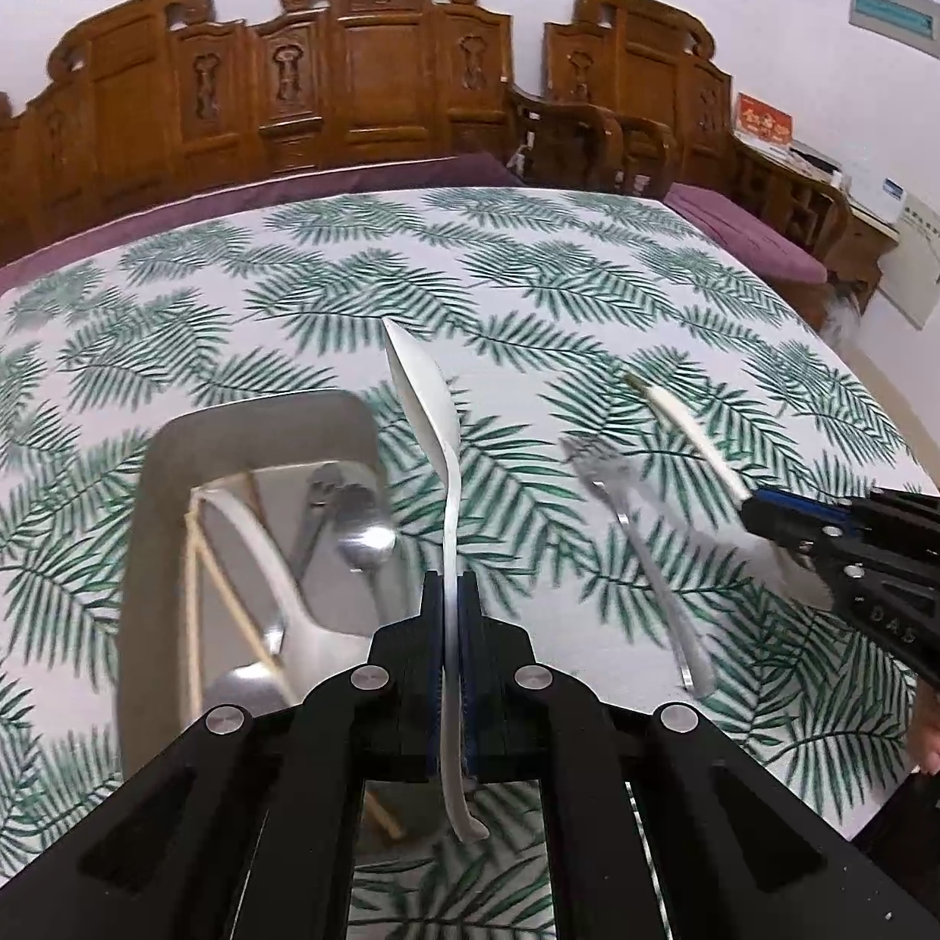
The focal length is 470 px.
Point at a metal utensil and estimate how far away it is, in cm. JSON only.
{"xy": [365, 537], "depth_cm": 23.3}
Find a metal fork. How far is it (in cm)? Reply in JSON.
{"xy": [596, 462], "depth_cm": 27.7}
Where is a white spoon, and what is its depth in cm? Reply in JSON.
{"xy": [419, 383], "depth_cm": 13.4}
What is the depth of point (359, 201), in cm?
53.9
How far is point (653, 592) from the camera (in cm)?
22.3
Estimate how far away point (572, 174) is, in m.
0.767
